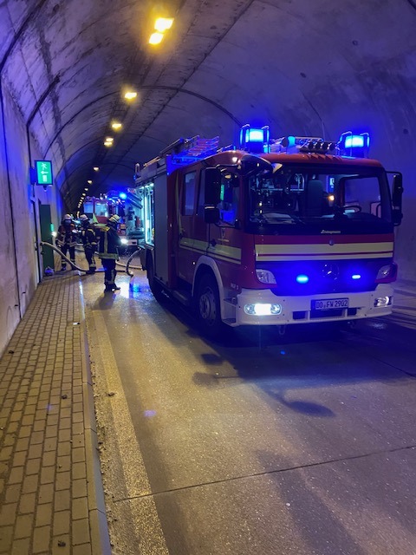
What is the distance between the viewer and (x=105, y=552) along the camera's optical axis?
236 centimetres

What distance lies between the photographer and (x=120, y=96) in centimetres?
1432

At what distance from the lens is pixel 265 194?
17.6 feet

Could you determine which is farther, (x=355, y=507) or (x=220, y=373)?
(x=220, y=373)

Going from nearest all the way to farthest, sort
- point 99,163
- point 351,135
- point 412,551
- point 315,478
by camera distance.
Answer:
point 412,551
point 315,478
point 351,135
point 99,163

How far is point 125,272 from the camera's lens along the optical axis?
14430 mm

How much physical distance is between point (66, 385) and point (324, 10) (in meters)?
8.86

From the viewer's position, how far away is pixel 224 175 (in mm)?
5660

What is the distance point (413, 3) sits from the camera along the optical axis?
297 inches

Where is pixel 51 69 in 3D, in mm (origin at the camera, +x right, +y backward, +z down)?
(-3038, -8070, -4032)

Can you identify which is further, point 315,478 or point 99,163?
point 99,163

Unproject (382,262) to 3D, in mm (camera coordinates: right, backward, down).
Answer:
(2433, -5789, -211)

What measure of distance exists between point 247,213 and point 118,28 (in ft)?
18.9

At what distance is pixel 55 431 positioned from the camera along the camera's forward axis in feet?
11.8

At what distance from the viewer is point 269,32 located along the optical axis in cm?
996

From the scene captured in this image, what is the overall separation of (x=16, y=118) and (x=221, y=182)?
5.19 m

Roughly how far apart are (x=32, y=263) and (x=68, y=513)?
28.0 feet

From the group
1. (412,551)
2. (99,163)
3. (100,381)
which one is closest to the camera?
(412,551)

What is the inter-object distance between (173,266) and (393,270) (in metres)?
4.09

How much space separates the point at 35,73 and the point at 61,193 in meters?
22.2

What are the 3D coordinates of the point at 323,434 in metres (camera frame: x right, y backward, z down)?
(1.05, -3.77, 1.42)

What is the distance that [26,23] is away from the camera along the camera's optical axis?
5676mm
